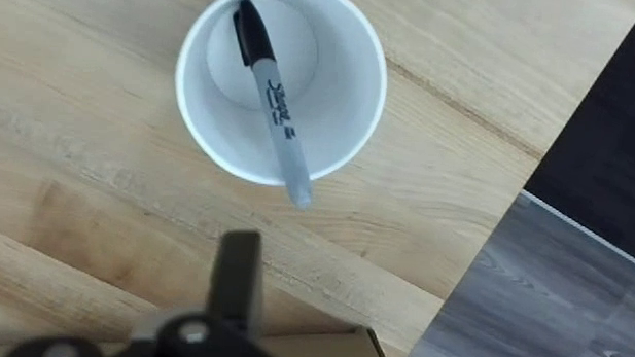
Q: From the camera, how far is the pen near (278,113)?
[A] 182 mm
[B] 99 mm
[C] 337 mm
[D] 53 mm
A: C
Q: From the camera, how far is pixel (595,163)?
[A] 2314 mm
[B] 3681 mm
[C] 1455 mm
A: C
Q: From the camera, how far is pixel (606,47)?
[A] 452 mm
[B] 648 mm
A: A
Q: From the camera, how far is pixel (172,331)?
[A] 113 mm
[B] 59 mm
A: A
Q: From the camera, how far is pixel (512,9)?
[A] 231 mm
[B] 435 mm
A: B
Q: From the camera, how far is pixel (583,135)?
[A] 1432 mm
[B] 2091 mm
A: A
